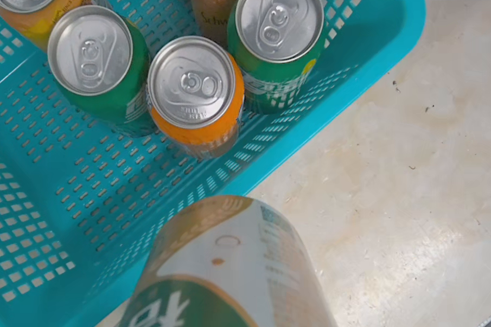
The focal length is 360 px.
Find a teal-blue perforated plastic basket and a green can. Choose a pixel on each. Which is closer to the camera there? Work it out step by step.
Teal-blue perforated plastic basket: pixel (32, 201), depth: about 32.7 cm
Green can: pixel (278, 27), depth: about 22.3 cm
Depths: 22.3 < 32.7
Answer: green can
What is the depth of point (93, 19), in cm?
23.1
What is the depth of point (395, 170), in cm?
32.9
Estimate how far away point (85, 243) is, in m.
0.334
